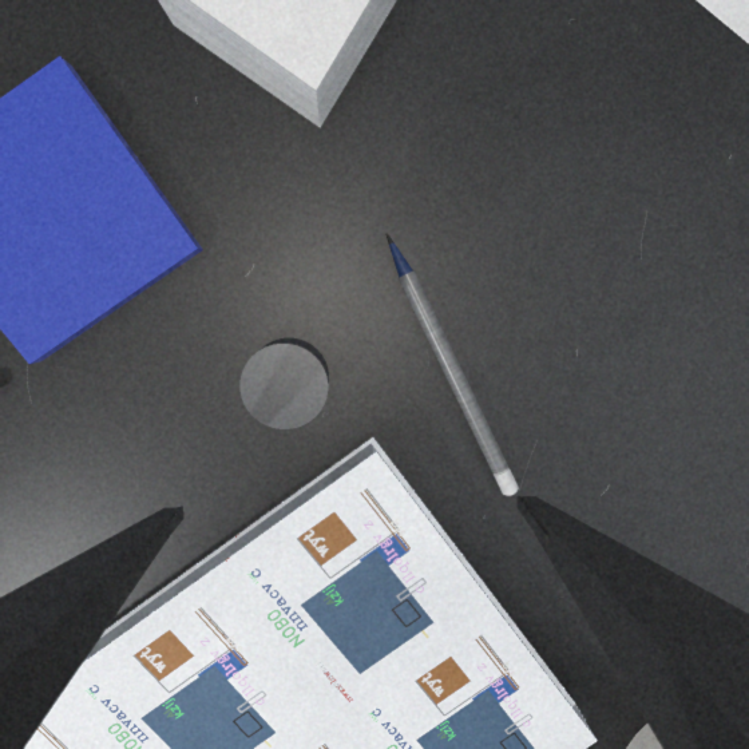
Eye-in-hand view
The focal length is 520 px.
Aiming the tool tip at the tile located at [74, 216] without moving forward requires 0.098 m to the left and 0.093 m up.
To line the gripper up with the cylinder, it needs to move 0.024 m to the left.
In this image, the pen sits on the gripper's right.
